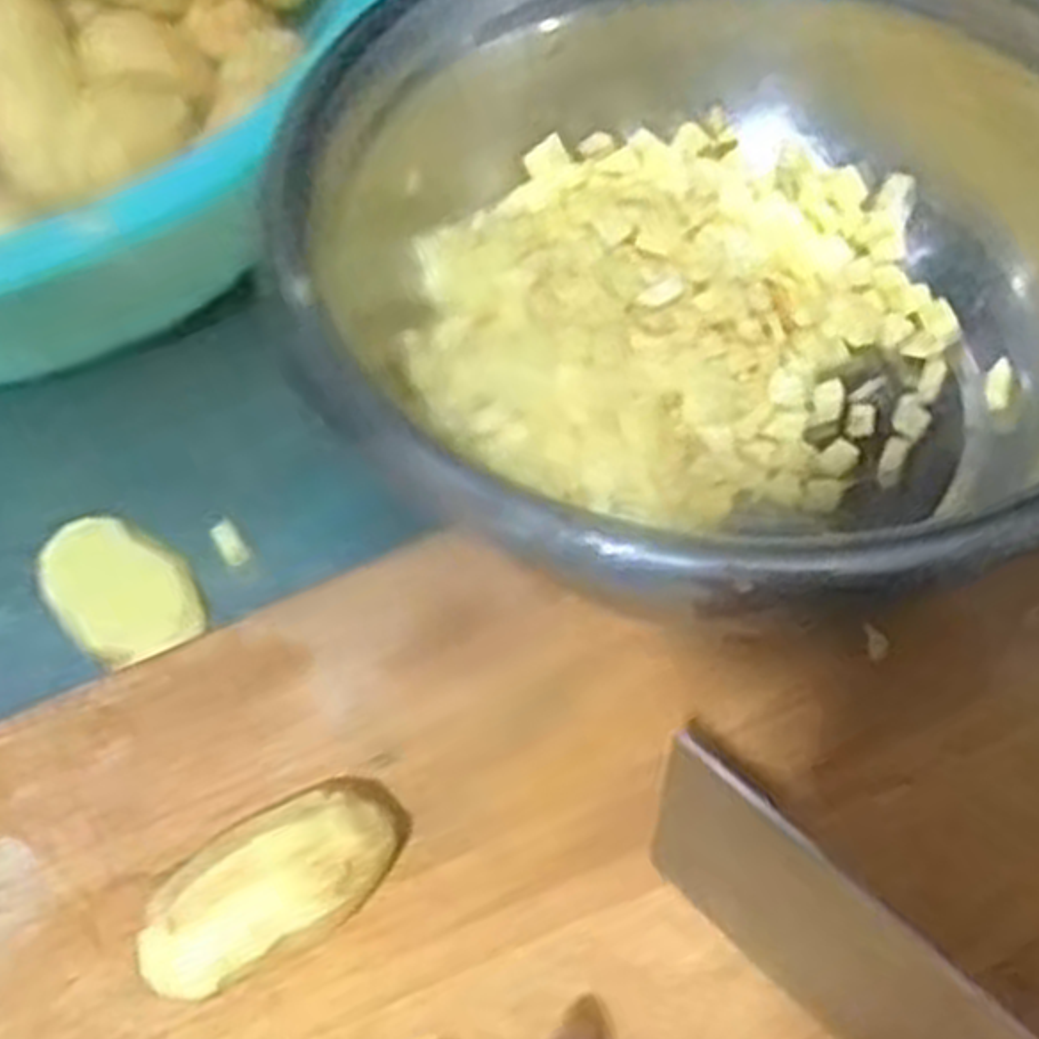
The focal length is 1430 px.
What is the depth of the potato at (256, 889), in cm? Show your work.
Opposite edges: (136, 963), (403, 808)
Actual span ≈ 9.8 cm
Span in pixels = sqrt((403 - 136)^2 + (963 - 808)^2) = 309 px
Distance = focal length * actual span / span in pixels = 1430 * 9.8 / 309 = 45.4 cm
